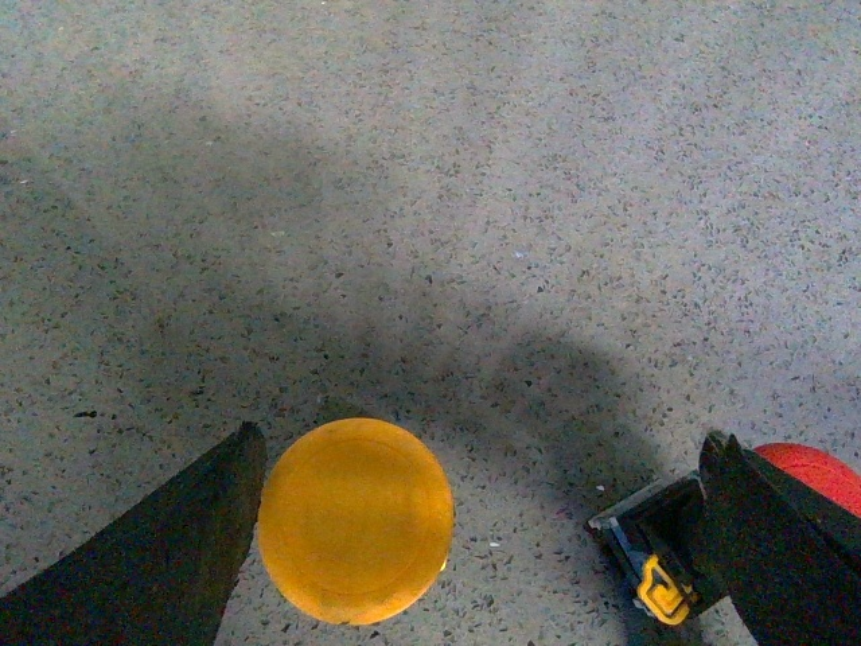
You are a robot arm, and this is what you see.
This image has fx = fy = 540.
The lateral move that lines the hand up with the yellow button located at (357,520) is twenty-three millimetres to the left.
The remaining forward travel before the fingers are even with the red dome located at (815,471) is eight millimetres.
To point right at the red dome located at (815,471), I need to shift seventy-six millimetres to the right and sixteen millimetres down.
